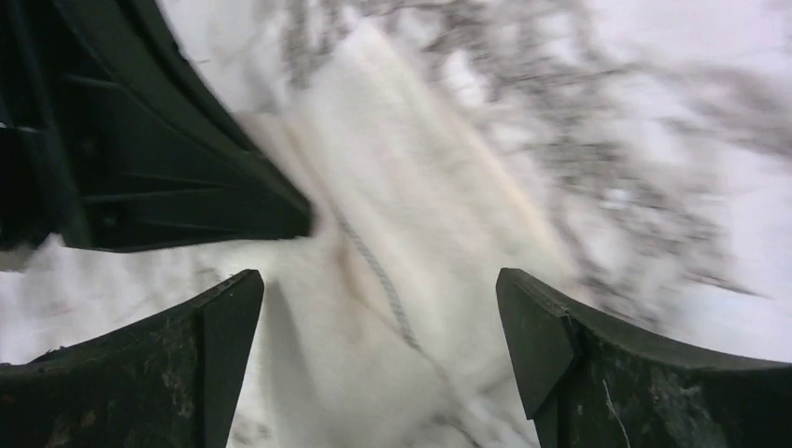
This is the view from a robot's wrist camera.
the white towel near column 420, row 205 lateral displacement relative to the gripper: Right by 0.017 m.
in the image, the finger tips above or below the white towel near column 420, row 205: Below.
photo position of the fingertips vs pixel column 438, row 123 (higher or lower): Lower.
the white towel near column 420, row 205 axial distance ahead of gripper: 0.040 m.
